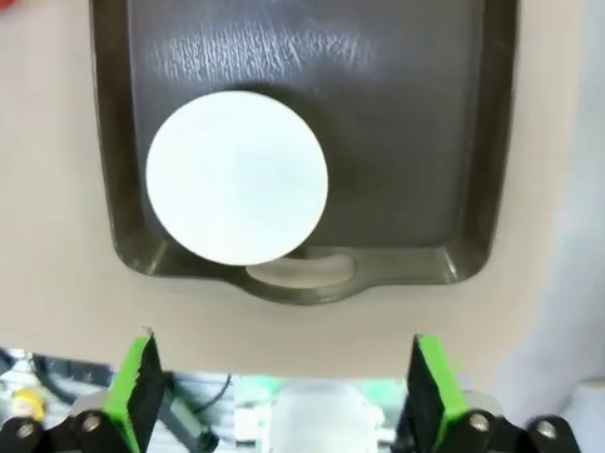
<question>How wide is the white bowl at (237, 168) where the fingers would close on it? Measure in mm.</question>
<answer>113</answer>
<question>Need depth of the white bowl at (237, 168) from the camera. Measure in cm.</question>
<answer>27.4</answer>
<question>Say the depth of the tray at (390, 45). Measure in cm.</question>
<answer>29.0</answer>
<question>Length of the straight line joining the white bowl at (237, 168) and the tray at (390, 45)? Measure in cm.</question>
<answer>13.5</answer>
